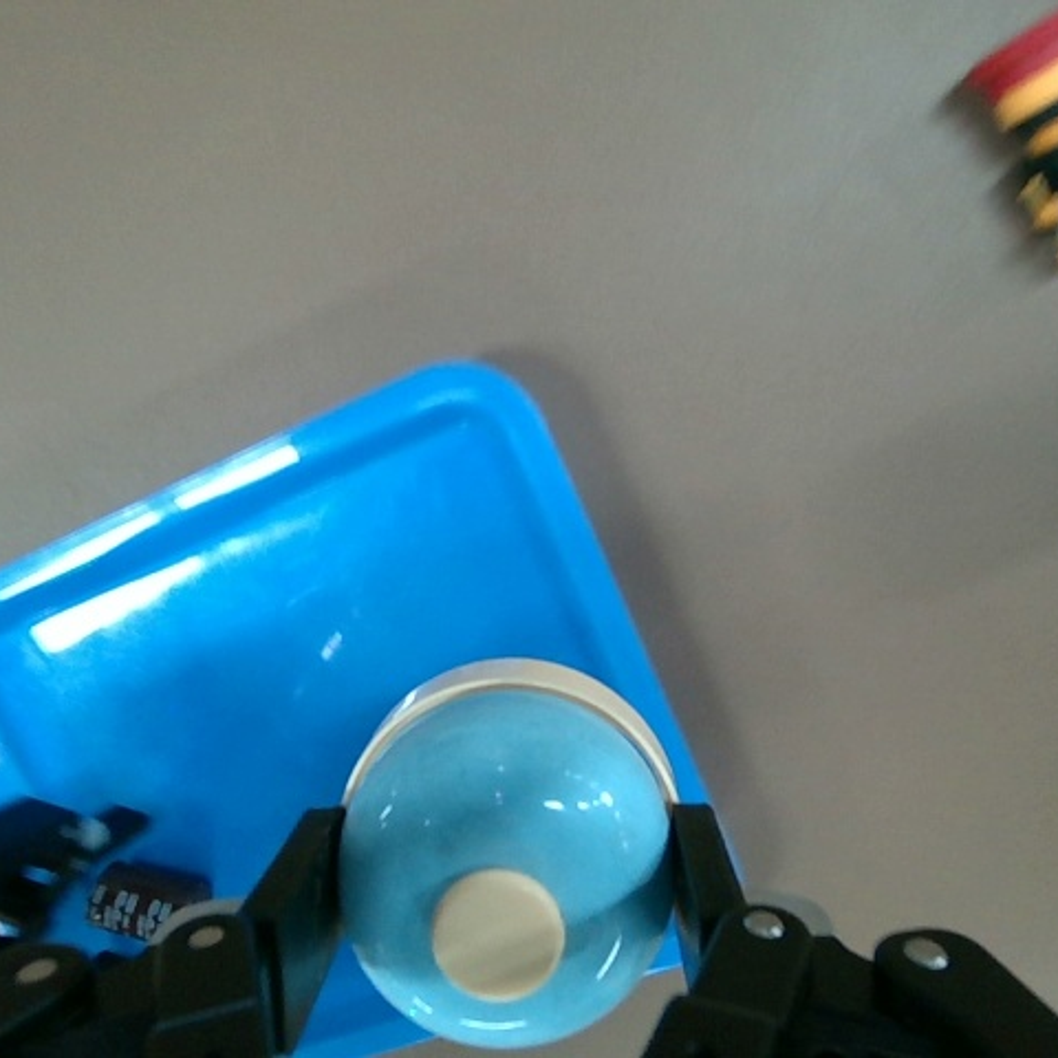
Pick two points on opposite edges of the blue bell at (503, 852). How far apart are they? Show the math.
Real size ≈ 5.4 cm
Opposite edges: (342, 847), (668, 859)
Apparent size = √((668 - 342)² + (859 - 847)²) = 326 px
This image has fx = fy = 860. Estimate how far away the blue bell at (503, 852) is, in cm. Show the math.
Distance from the camera = focal length × real size / apparent size = 860 × 5.4 / 326 = 14.2 cm
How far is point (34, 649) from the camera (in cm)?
38.9
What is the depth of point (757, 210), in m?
0.320
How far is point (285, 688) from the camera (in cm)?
37.8
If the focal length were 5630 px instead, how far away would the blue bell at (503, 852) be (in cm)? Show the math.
Distance from the camera = focal length × real size / apparent size = 5630 × 5.4 / 326 = 93.3 cm
